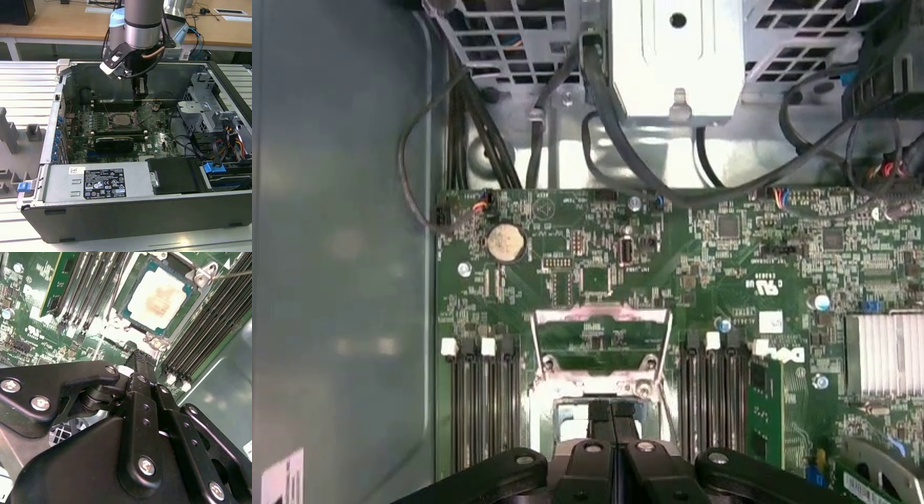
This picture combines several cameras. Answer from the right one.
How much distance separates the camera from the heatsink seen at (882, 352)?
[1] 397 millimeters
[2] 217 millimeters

2

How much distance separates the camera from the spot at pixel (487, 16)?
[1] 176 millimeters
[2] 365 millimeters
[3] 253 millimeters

1

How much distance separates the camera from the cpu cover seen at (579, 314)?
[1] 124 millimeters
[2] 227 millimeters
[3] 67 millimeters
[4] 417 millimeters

2

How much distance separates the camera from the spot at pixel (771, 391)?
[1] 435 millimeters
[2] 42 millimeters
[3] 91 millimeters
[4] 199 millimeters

4

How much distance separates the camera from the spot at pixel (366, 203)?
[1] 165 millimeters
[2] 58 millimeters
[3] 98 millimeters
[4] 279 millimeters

1

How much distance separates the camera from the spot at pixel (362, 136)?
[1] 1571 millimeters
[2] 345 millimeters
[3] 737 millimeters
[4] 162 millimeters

4

